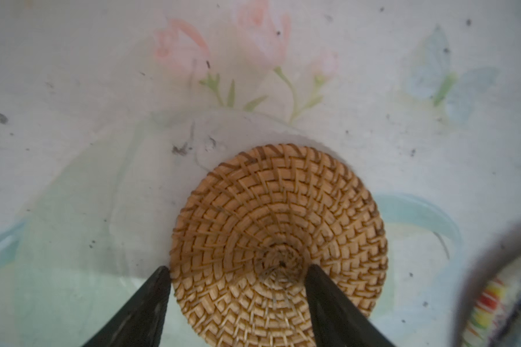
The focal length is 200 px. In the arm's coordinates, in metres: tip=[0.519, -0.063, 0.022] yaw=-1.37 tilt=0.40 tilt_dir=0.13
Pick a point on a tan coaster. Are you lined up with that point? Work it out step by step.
Tan coaster: at (277, 216)
Going straight down, the gripper lands at: (237, 278)
Error right in the picture: about 0.019 m
Error up in the picture: about 0.029 m
Picture right, in the arm's axes = (cos(yaw), sin(yaw)) = (cos(-1.37), sin(-1.37)) = (0.199, -0.980)
Picture up, in the arm's axes = (-sin(yaw), cos(yaw)) = (0.980, 0.199)
Move = error right * picture right + error up * picture up = 0.019 * (0.199, -0.980) + 0.029 * (0.980, 0.199) = (0.032, -0.013) m
Goal = tip + move = (0.519, -0.063) + (0.032, -0.013) = (0.551, -0.076) m
Distance to move = sqrt(0.032^2 + (-0.013)^2) = 0.035 m
Lined up (within 0.02 m)? 0.035 >= 0.02, so no
